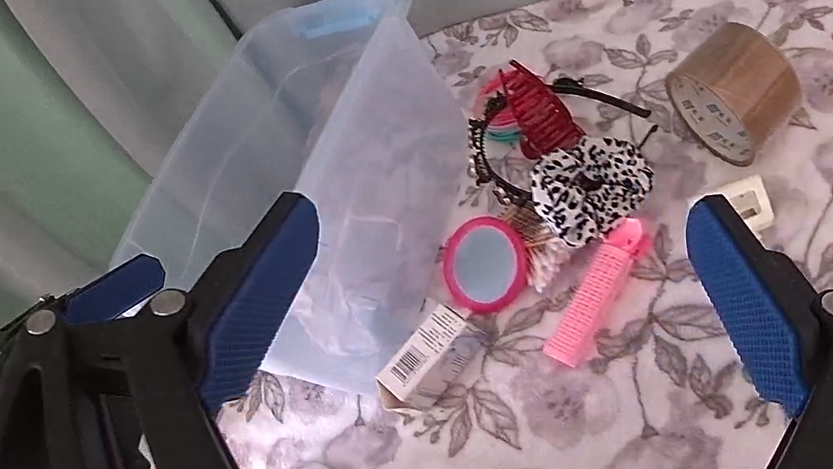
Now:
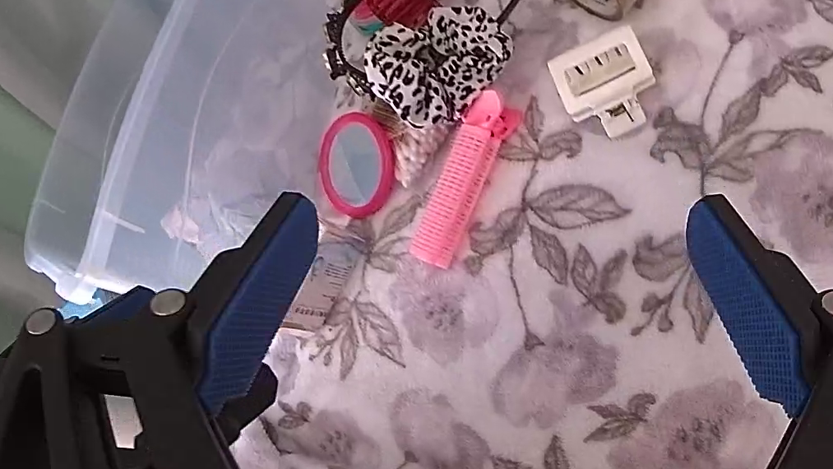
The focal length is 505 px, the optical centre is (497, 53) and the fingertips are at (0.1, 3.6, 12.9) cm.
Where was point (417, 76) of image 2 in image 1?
[580, 201]
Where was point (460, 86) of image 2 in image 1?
[609, 212]
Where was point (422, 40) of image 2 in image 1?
[579, 167]
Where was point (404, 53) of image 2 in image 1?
[563, 177]
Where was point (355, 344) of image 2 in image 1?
[468, 426]
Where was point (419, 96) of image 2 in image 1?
[579, 219]
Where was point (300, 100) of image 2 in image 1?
[415, 189]
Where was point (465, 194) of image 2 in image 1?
[601, 305]
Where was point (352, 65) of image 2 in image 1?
[499, 175]
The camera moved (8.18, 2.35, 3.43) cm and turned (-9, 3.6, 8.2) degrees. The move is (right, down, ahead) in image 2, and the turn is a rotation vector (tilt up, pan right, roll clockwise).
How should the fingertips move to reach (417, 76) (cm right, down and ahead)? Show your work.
In image 1: (580, 201)
Lens distortion: small
Without the rotation = (580, 201) rotated by (9, -3.6, -8.2) degrees = (560, 107)
Parallax in x = 560 - 417 = 143 px
Pixels from centre = 560 - 497 = 63 px
Depth = (focal length * move right - pixels from centre * move ahead) / parallax = (505 * 8.18 - 63 * 3.43) / 143 = (4130.9 - 216.09) / 143 = 3914.81 / 143 = 27.4 cm
Right of the camera = (x - centre x) * depth / focal length = (417 - 497) * 27.4 / 505 = -4.3 cm
Down from the camera = (y - centre y) * depth / focal length = (76 - 53) * 27.4 / 505 = 1.2 cm
Offset = (right, down, depth) - fingertips = (-4.3, 1.2, 27.4) - (0.1, 3.6, 12.9) = (-4.4, -2.4, 14.5) cm
Between the fingers? no
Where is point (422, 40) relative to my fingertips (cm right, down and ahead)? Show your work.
In image 1: (579, 167)
Lens distortion: small
Without the rotation = (579, 167) rotated by (9, -3.6, -8.2) degrees = (555, 75)
Parallax in x = 555 - 422 = 133 px
Pixels from centre = 555 - 497 = 58 px
Depth = (focal length * move right - pixels from centre * move ahead) / parallax = (505 * 8.18 - 58 * 3.43) / 133 = (4130.9 - 198.94) / 133 = 3931.96 / 133 = 29.6 cm
Right of the camera = (x - centre x) * depth / focal length = (422 - 497) * 29.6 / 505 = -4.4 cm
Down from the camera = (y - centre y) * depth / focal length = (40 - 53) * 29.6 / 505 = -0.8 cm
Offset = (right, down, depth) - fingertips = (-4.4, -0.8, 29.6) - (0.1, 3.6, 12.9) = (-4.5, -4.4, 16.7) cm
Between the fingers? no
